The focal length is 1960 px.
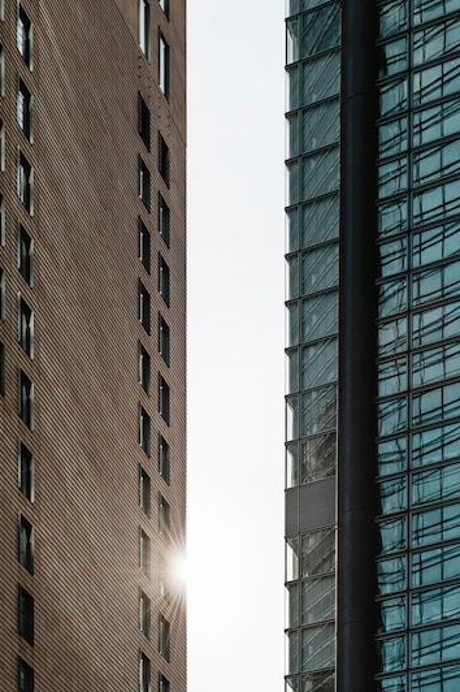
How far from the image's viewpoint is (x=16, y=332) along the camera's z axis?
72632mm

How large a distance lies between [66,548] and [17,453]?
269 inches

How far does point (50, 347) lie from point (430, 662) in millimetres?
19820

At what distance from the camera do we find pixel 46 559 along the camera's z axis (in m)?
73.8

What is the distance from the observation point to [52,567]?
7461 centimetres

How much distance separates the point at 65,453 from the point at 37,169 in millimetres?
11352

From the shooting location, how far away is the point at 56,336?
7857 cm

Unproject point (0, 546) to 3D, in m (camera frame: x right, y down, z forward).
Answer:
(-7.96, 6.97, 68.22)

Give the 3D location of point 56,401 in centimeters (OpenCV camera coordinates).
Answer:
(-685, 218, 7754)

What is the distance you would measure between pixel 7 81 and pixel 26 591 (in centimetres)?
1925

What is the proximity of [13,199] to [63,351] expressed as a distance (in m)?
7.85

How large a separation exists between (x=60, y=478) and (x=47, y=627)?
6.56 meters

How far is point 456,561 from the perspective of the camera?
263 feet

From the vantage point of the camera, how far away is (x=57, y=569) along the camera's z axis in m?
75.3

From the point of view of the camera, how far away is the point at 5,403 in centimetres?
7029

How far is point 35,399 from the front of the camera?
74410mm

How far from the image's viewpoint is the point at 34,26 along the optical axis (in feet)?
260

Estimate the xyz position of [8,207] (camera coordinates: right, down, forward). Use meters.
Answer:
(-8.29, -5.18, 73.45)
